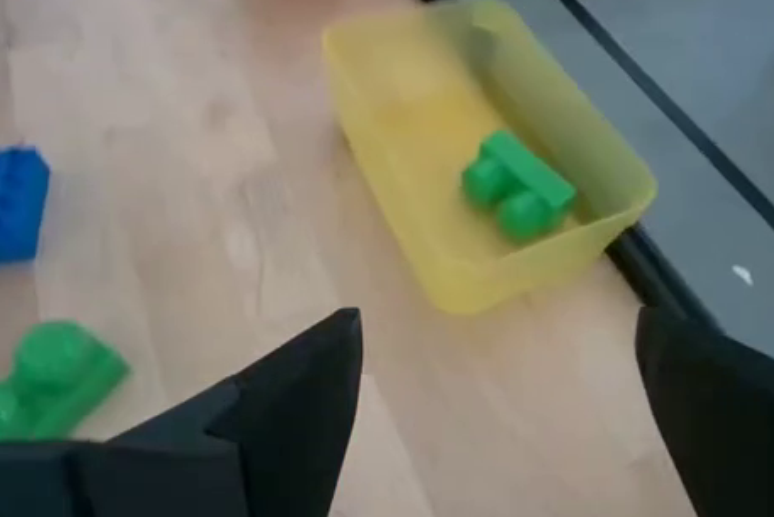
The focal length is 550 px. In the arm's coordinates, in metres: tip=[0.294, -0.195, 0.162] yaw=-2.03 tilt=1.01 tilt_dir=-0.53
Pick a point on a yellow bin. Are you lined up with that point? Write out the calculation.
Yellow bin: at (578, 163)
Where the gripper would land if it went straight down: (423, 503)
Offset right in the image ≈ 0.083 m
Offset up in the image ≈ 0.178 m
Image right, in the arm's axes = (cos(yaw), sin(yaw)) = (cos(-2.03), sin(-2.03)) = (-0.443, -0.896)
Image up, in the arm's axes = (-sin(yaw), cos(yaw)) = (0.896, -0.443)
Move = offset right × image right + offset up × image up = 0.083 × (-0.443, -0.896) + 0.178 × (0.896, -0.443) = (0.123, -0.153) m
Goal = tip + move = (0.294, -0.195) + (0.123, -0.153) = (0.417, -0.348) m
Distance to move = √(0.123² + (-0.153)²) = 0.196 m
Lined up (within 0.02 m)? 0.196 ≥ 0.02, so no
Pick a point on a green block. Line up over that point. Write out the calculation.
Green block: at (514, 189)
Where the gripper would land if it went straight down: (423, 503)
Offset right in the image ≈ 0.046 m
Offset up in the image ≈ 0.166 m
Image right, in the arm's axes = (cos(yaw), sin(yaw)) = (cos(-2.03), sin(-2.03)) = (-0.443, -0.896)
Image up, in the arm's axes = (-sin(yaw), cos(yaw)) = (0.896, -0.443)
Move = offset right × image right + offset up × image up = 0.046 × (-0.443, -0.896) + 0.166 × (0.896, -0.443) = (0.128, -0.115) m
Goal = tip + move = (0.294, -0.195) + (0.128, -0.115) = (0.422, -0.310) m
Distance to move = √(0.128² + (-0.115)²) = 0.172 m
Lined up before the move (within 0.02 m)? 0.172 ≥ 0.02, so no
